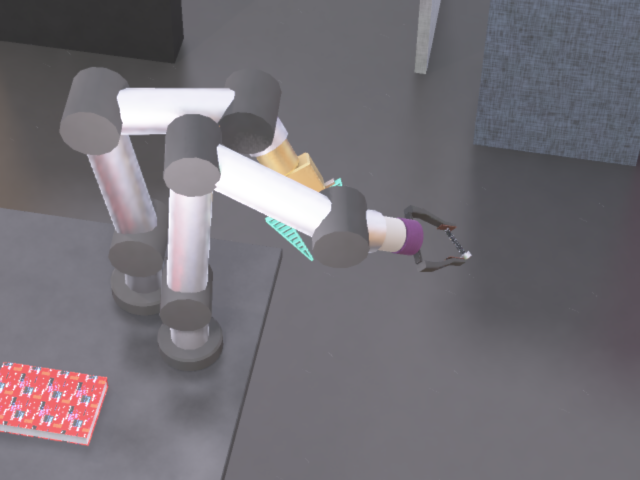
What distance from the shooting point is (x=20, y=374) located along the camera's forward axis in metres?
2.82

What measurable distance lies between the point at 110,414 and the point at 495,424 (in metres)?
1.28

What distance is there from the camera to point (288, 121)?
447.5cm

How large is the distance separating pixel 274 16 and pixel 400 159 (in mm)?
713

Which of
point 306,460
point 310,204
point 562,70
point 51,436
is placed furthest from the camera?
point 562,70

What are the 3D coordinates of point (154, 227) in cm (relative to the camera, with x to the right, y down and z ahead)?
(-30.1, -2.3, 283.0)

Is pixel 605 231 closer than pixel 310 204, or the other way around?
pixel 310 204

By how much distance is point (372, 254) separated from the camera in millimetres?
4143

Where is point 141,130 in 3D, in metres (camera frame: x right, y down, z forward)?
(-0.304, -0.186, 2.642)

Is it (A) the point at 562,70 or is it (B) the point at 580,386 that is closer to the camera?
(B) the point at 580,386

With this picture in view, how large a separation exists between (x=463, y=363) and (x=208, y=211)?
146.8 cm

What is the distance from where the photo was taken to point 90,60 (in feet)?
15.22

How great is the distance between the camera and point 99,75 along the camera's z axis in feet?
8.61

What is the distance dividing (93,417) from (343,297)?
1379mm

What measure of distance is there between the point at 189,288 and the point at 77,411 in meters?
0.30

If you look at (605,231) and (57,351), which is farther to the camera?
(605,231)

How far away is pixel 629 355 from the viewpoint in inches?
154.70

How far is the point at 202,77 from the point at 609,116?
3.934 feet

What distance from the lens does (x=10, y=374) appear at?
2816 millimetres

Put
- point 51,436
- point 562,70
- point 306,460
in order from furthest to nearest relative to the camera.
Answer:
1. point 562,70
2. point 306,460
3. point 51,436

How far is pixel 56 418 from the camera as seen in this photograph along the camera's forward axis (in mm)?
2754

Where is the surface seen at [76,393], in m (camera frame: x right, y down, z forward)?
(-0.437, 0.276, 2.790)

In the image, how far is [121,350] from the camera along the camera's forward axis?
2887 millimetres
